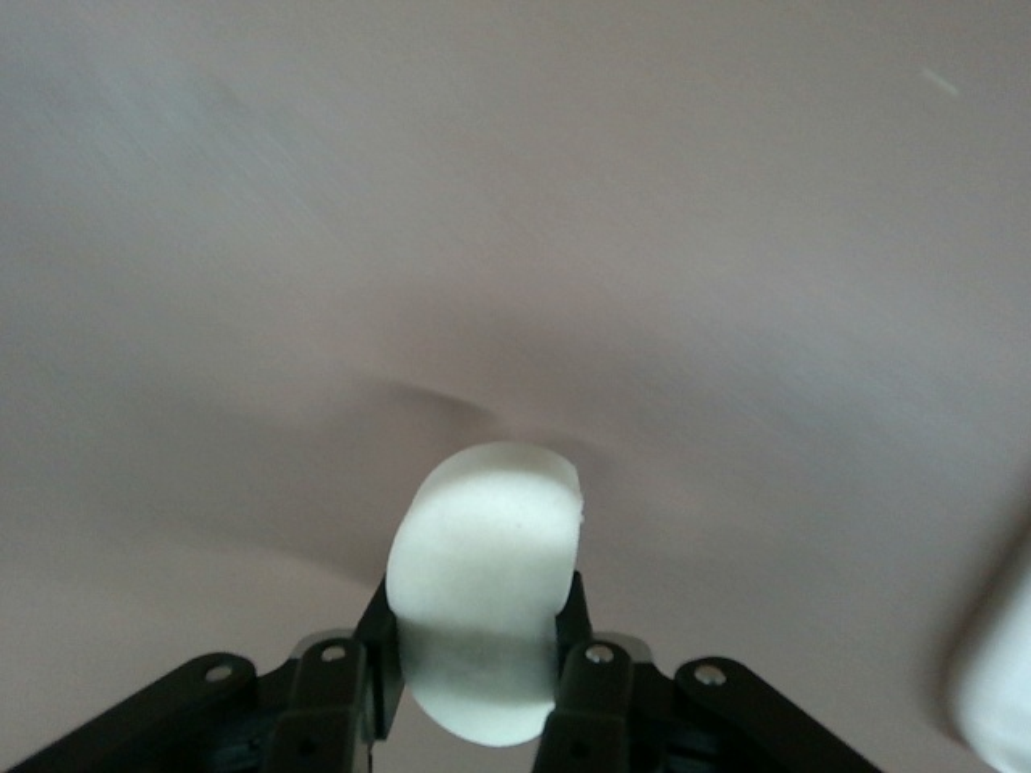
Question: More than 8cm wide: is that true of the bun seen at (484, 586)?
Answer: no

Question: Along its longest axis, how long is the bun seen at (484, 586)? Use cm. Digits only.
Answer: 6.4

